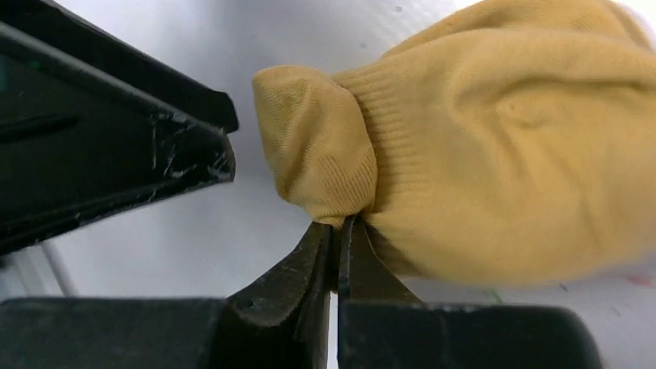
[request] From the wrist camera view, how far is the tan-yellow sock seen at (511, 147) from the fingertips? Report lengths in m.
[reply] My estimate: 0.064 m.
